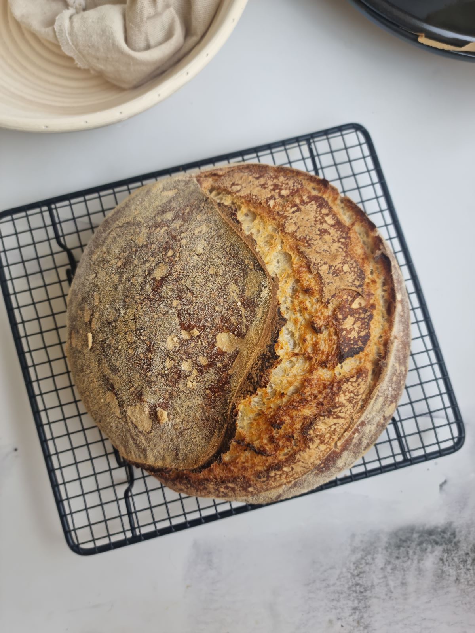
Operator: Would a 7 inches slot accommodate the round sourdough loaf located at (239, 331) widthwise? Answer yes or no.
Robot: No
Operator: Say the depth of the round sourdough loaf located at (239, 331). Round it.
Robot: ~18 inches
